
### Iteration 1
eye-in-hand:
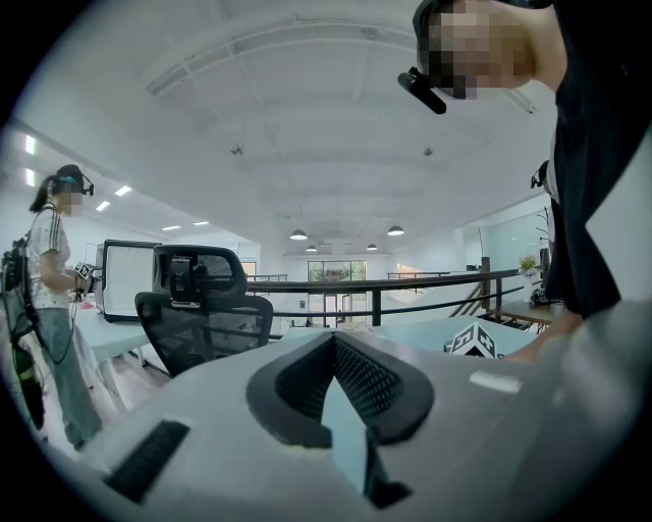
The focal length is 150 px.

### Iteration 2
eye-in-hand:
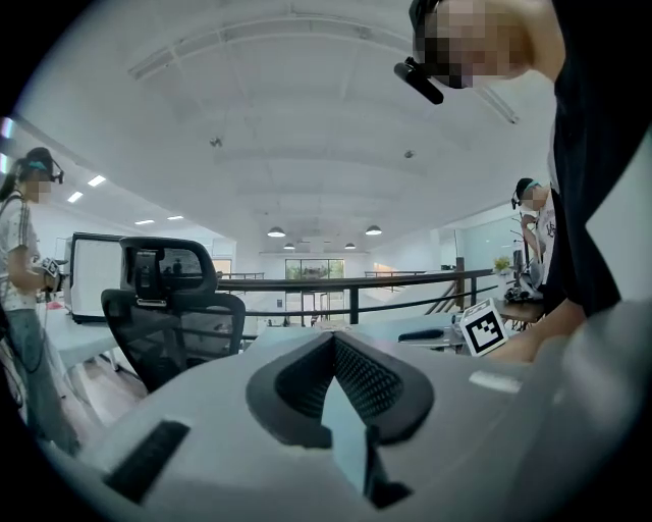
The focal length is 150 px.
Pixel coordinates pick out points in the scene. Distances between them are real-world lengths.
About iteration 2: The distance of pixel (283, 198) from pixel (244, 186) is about 1.33 m.
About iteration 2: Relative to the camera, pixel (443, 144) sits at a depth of 2.46 m.
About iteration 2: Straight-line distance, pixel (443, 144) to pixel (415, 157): 0.75 m.
